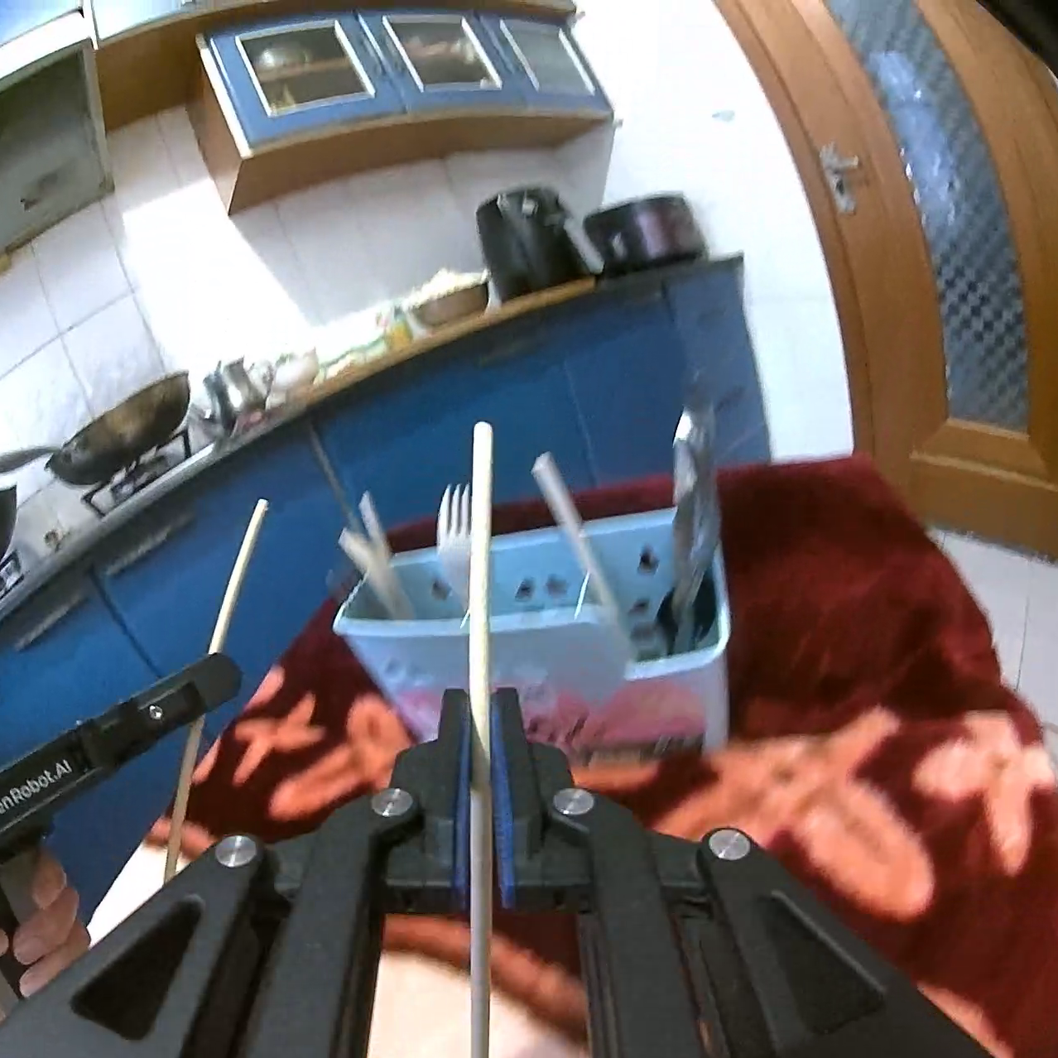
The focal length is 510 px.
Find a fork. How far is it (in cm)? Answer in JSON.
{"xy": [457, 502], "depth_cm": 27.1}
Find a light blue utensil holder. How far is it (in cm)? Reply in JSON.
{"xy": [599, 685], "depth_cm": 21.6}
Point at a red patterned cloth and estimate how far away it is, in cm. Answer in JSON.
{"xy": [885, 764], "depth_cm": 16.5}
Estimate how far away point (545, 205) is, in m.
0.956
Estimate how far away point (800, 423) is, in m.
1.241
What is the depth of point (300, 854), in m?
0.070
